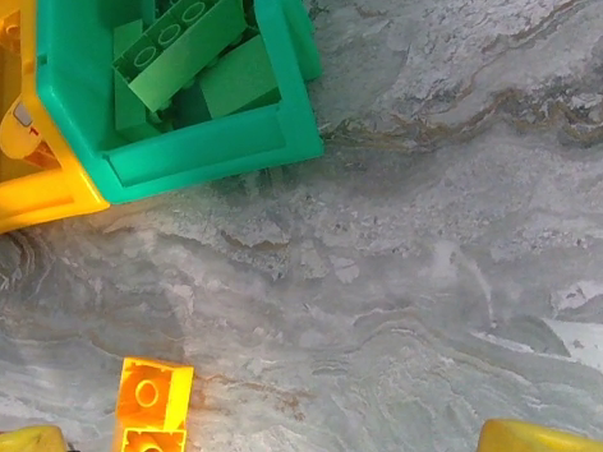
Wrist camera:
Question: Is the separation between pixel (344, 105) and the camera under 120 mm?
Options: No | Yes
Answer: No

Question: Distance from camera: which is greater, pixel (587, 351) or pixel (77, 359)?
Options: pixel (77, 359) | pixel (587, 351)
Answer: pixel (77, 359)

Question: Give me the range from the camera to pixel (541, 271).
Options: 220 mm | 369 mm
Answer: 220 mm

